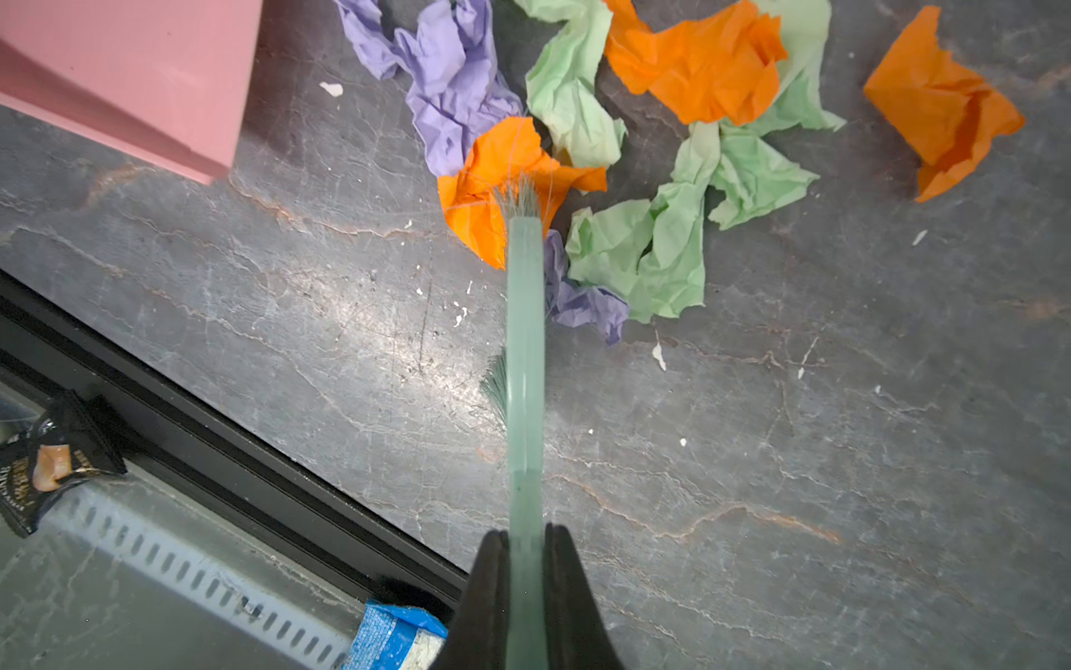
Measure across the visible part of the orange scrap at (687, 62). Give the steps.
Physical span ~ 7.0 cm
Edge pixels: (609, 62), (775, 62)
Span in pixels = 775 - 609 = 166 px
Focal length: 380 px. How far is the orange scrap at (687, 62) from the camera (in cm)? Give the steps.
Depth = focal length * physical span / span in pixels = 380 * 7.0 / 166 = 16.0 cm
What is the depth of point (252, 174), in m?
0.20
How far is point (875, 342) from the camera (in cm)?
21.7
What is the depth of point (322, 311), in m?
0.22
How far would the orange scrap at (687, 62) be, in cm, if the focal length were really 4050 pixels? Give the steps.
Depth = focal length * physical span / span in pixels = 4050 * 7.0 / 166 = 170.8 cm
